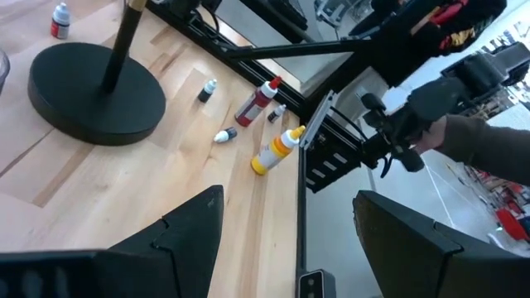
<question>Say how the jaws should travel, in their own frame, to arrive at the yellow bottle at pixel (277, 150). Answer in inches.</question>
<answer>0.2 inches right; 3.5 inches down; 12.2 inches forward</answer>
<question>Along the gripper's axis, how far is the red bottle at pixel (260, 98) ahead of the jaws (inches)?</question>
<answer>15.0 inches</answer>
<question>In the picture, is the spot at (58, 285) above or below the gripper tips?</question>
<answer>Below</answer>
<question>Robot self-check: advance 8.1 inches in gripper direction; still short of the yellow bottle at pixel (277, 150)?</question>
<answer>Yes</answer>
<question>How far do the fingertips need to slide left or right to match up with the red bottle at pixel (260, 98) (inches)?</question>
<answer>0.9 inches left</answer>
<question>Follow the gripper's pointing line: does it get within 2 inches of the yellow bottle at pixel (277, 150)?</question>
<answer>No</answer>
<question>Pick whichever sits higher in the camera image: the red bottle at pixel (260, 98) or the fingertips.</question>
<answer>The red bottle at pixel (260, 98)</answer>
